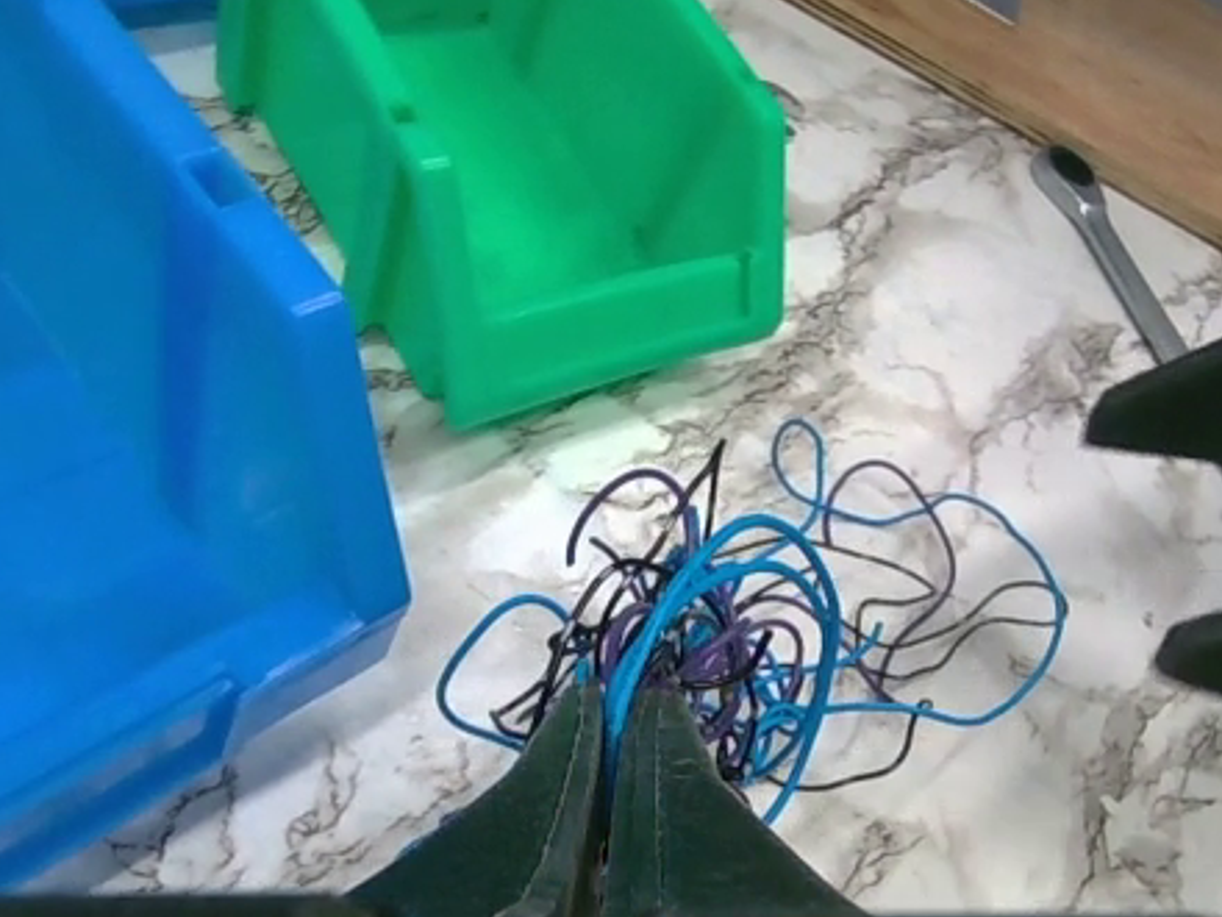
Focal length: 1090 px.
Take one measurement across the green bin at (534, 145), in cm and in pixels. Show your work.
Physical size ~ 14.8 cm
Edges: (293, 163), (784, 163)
Size in the image = 784 - 293 = 491 px
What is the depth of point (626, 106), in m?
0.358
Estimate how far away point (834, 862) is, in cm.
30.3
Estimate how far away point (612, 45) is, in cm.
35.4
